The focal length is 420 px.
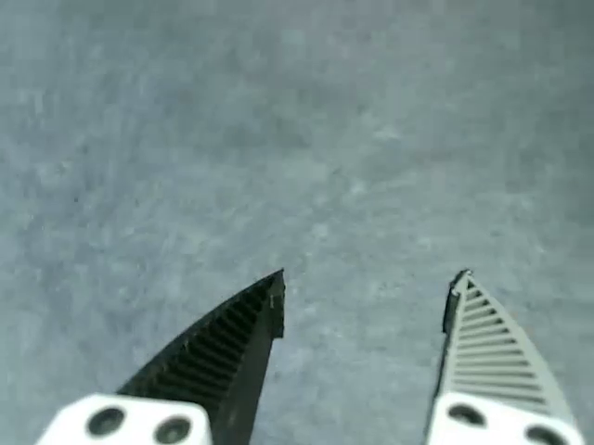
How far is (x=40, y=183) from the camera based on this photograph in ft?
0.685

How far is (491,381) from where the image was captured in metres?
0.082

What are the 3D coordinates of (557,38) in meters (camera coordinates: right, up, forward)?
(0.125, 0.087, 0.200)

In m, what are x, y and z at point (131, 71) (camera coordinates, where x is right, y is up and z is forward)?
(-0.082, 0.074, 0.210)

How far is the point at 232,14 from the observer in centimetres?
20.9

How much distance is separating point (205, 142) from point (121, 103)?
4.7cm

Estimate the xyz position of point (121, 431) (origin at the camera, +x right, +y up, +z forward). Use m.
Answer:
(-0.029, -0.035, 0.070)

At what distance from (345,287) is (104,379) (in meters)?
0.123

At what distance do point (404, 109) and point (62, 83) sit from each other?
17.0 cm

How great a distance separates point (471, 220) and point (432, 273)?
0.104 feet

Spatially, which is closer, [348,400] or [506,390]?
[506,390]

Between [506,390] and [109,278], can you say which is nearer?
[506,390]

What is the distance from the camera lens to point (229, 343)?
0.101 metres

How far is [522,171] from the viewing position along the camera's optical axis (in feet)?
0.649

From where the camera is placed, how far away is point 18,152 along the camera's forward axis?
8.27 inches

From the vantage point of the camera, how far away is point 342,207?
0.202 meters

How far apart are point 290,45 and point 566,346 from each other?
19.1 centimetres

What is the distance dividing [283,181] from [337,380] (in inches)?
3.83

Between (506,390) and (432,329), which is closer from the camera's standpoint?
(506,390)

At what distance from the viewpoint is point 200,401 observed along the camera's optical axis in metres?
0.082

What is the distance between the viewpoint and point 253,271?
20.2 cm
